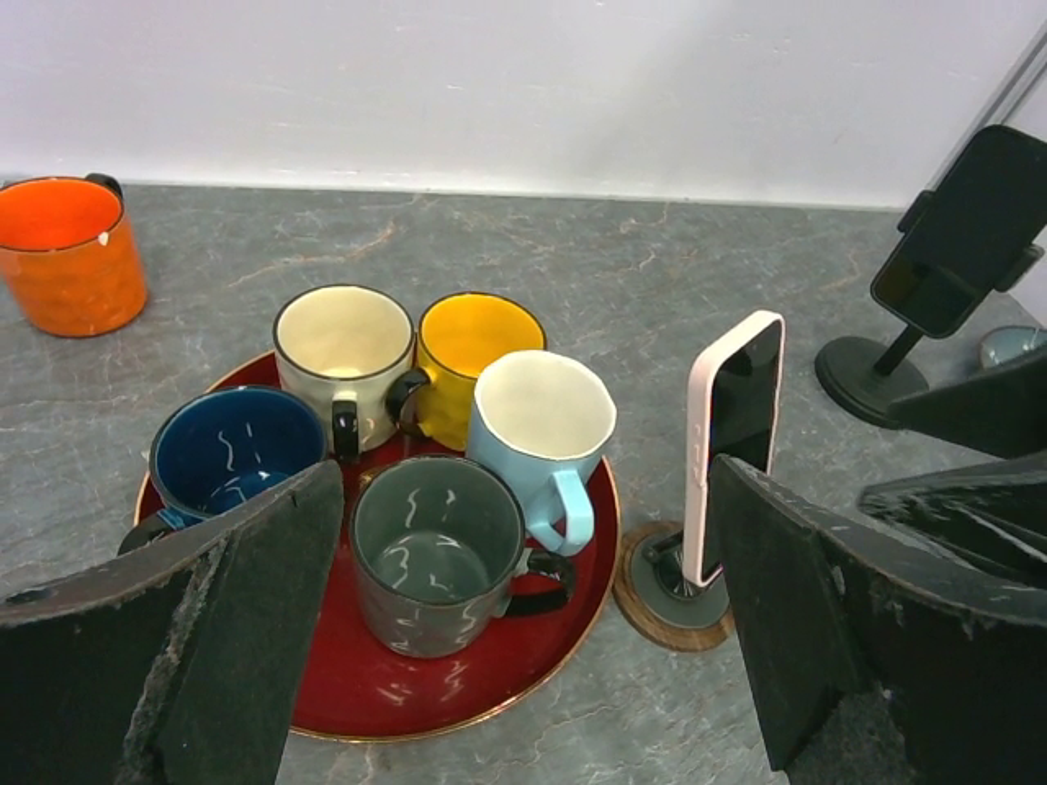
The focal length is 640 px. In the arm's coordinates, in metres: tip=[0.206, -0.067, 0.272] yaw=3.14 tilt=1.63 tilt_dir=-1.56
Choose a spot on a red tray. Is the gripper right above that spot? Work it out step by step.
Red tray: pixel (362, 694)
Where the gripper would land: (435, 765)
Gap right in the image ≈ -0.044 m
Gap up in the image ≈ 0.033 m
Image right, in the arm's axes = (cos(yaw), sin(yaw)) = (cos(3.14), sin(3.14)) = (-1.000, 0.002)
Image up, in the arm's axes = (-sin(yaw), cos(yaw)) = (-0.002, -1.000)
Move = gap right * image right + gap up * image up = -0.044 * (-1.000, 0.002) + 0.033 * (-0.002, -1.000) = (0.044, -0.033) m
New position = tip + move = (0.206, -0.067) + (0.044, -0.033) = (0.250, -0.100) m
Distance to move = sqrt(0.044^2 + (-0.033)^2) = 0.055 m
Lined up (within 0.02 m)? 0.055 >= 0.02, so no
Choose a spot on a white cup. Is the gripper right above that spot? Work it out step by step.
White cup: pixel (344, 336)
Where the gripper would land: (435, 765)
Gap right in the image ≈ -0.094 m
Gap up in the image ≈ 0.255 m
Image right, in the arm's axes = (cos(yaw), sin(yaw)) = (cos(3.14), sin(3.14)) = (-1.000, 0.002)
Image up, in the arm's axes = (-sin(yaw), cos(yaw)) = (-0.002, -1.000)
Move = gap right * image right + gap up * image up = -0.094 * (-1.000, 0.002) + 0.255 * (-0.002, -1.000) = (0.093, -0.255) m
New position = tip + move = (0.206, -0.067) + (0.093, -0.255) = (0.299, -0.322) m
Distance to move = sqrt(0.093^2 + (-0.255)^2) = 0.271 m
Lined up (within 0.02 m)? 0.271 >= 0.02, so no
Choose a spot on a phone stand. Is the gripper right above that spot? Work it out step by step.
Phone stand: pixel (681, 617)
Where the gripper would land: (435, 765)
Gap right in the image ≈ 0.148 m
Gap up in the image ≈ 0.089 m
Image right, in the arm's axes = (cos(yaw), sin(yaw)) = (cos(3.14), sin(3.14)) = (-1.000, 0.002)
Image up, in the arm's axes = (-sin(yaw), cos(yaw)) = (-0.002, -1.000)
Move = gap right * image right + gap up * image up = 0.148 * (-1.000, 0.002) + 0.089 * (-0.002, -1.000) = (-0.148, -0.089) m
New position = tip + move = (0.206, -0.067) + (-0.148, -0.089) = (0.058, -0.156) m
Distance to move = sqrt((-0.148)^2 + (-0.089)^2) = 0.173 m
Lined up (within 0.02 m)? 0.173 >= 0.02, so no
